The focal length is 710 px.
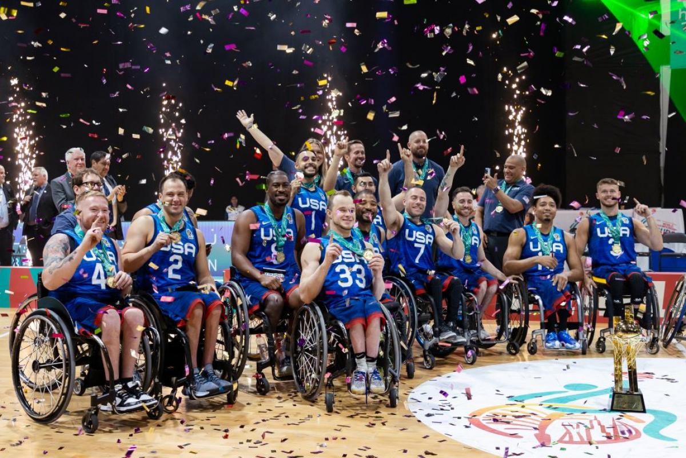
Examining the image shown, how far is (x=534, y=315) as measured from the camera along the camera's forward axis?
7688 millimetres

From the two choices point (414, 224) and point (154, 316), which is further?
point (414, 224)

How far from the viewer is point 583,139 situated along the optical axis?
11.8m

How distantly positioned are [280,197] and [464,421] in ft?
6.23

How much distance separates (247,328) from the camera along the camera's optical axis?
415 cm

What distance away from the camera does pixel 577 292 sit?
18.5ft

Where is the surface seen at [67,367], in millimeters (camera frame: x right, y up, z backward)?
(-1351, -678, -3465)

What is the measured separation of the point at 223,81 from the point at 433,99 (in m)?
4.30

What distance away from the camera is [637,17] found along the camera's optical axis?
11.4 meters

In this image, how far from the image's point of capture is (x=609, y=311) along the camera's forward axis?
559 cm

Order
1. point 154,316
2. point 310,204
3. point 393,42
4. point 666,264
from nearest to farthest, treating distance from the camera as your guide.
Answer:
1. point 154,316
2. point 310,204
3. point 666,264
4. point 393,42

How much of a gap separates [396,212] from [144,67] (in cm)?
991

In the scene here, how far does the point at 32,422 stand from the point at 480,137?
9.66 meters

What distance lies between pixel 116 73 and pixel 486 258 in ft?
32.7

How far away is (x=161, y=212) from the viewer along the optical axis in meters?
4.26

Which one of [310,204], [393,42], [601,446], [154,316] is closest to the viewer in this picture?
[601,446]

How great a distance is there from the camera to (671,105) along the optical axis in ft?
37.3

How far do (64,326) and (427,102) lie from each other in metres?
9.73

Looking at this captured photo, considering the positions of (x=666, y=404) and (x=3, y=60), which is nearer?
(x=666, y=404)

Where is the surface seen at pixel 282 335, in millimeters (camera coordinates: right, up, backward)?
(-406, -714, -4750)

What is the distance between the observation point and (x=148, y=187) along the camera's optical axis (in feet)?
45.9

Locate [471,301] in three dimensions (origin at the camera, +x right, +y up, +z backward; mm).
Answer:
(1004, -570, -5520)

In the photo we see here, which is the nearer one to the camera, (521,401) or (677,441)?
(677,441)
